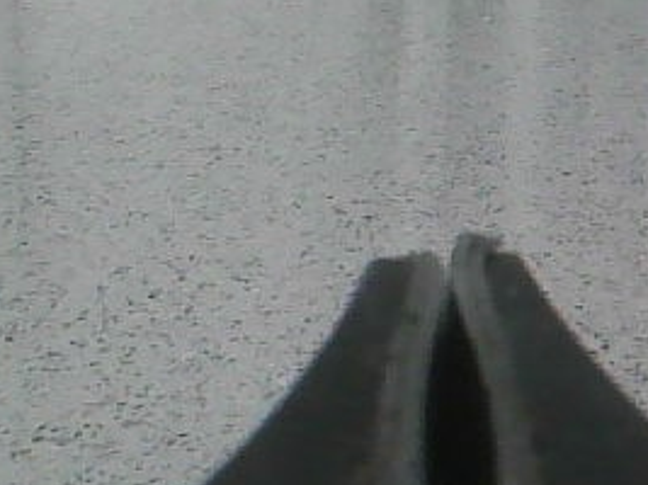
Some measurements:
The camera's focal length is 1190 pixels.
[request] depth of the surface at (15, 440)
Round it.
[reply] 11 in.
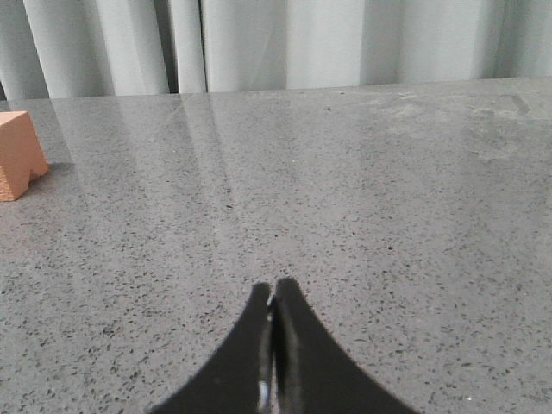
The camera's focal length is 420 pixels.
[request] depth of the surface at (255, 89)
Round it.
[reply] 26 in.
